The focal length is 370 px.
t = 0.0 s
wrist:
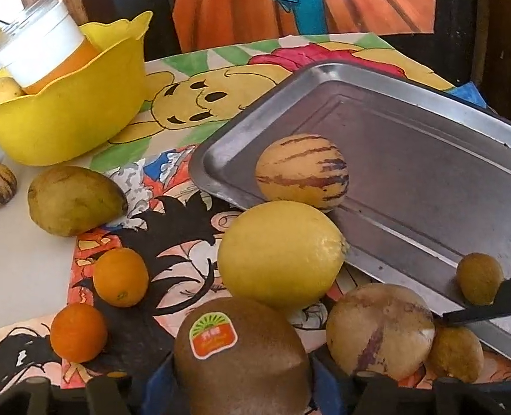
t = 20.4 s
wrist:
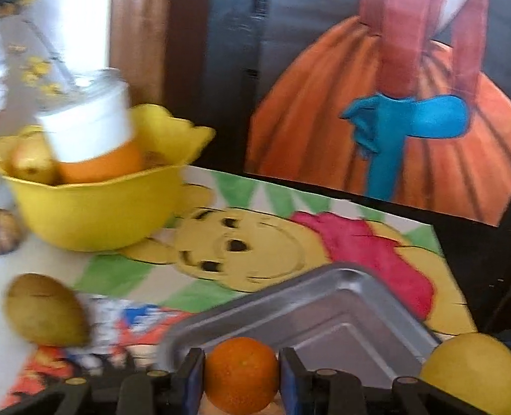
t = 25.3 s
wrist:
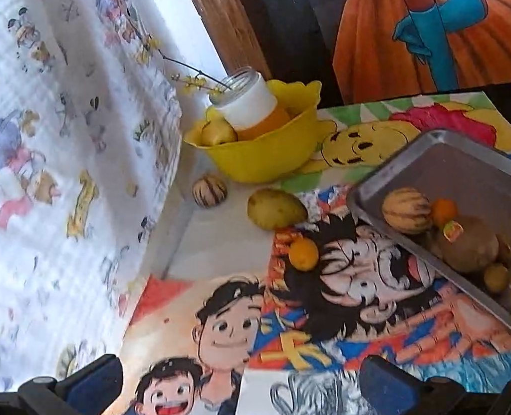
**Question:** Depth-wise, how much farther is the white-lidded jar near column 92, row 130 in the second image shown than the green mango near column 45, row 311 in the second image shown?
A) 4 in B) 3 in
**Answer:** B) 3 in

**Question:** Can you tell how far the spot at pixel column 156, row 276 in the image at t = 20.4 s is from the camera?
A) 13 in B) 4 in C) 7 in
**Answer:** A) 13 in

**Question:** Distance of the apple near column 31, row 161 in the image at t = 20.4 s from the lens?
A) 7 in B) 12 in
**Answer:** B) 12 in

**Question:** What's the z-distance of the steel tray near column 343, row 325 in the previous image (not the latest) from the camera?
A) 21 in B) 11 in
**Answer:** B) 11 in

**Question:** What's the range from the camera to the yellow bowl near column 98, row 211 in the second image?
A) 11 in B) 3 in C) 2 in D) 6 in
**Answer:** A) 11 in

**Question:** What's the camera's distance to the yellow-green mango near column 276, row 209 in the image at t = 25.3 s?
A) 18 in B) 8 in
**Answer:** A) 18 in

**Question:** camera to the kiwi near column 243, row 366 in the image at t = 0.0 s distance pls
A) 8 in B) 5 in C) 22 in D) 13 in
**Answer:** B) 5 in

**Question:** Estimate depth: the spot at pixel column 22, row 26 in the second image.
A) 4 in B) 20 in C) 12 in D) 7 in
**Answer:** C) 12 in

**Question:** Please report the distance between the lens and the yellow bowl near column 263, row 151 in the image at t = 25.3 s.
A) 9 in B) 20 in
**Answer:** B) 20 in

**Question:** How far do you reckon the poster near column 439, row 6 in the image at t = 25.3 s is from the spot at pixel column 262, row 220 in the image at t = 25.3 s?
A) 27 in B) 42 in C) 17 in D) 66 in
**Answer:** A) 27 in

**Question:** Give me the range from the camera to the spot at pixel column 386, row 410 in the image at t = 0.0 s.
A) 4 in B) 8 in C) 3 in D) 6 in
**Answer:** C) 3 in

